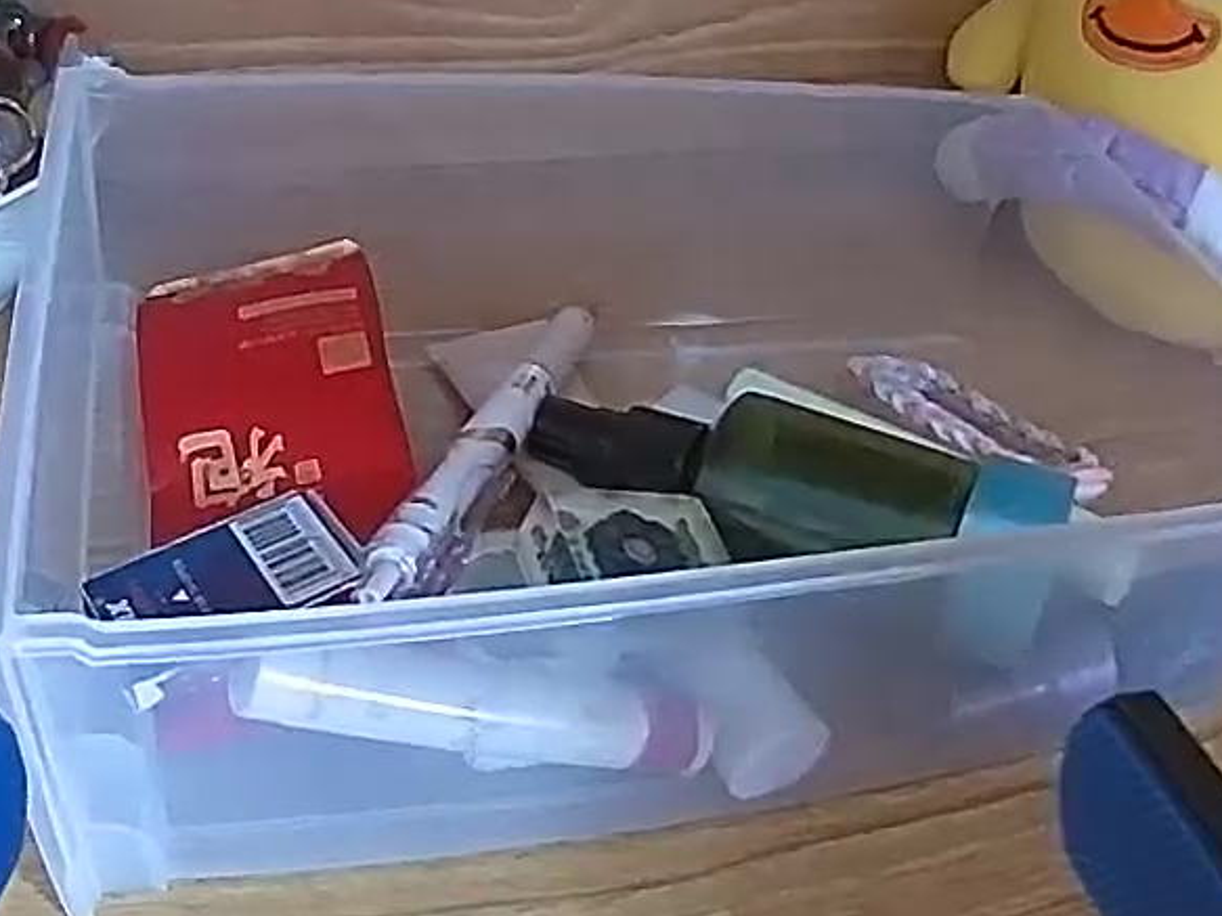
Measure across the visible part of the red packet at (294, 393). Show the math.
True size ≈ 5.6 cm
Opposite edges: (139, 409), (398, 383)
Apparent size = √((398 − 139)² + (409 − 383)²) = 260 px
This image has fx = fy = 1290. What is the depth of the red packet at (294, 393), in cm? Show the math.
Depth = focal length × true size ÷ apparent size = 1290 × 5.6 ÷ 260 = 27.8 cm
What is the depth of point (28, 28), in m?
0.322
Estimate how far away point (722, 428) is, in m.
0.249
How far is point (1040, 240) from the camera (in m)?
0.338
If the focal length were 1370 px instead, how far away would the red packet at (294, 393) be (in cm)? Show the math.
Depth = focal length × true size ÷ apparent size = 1370 × 5.6 ÷ 260 = 29.5 cm
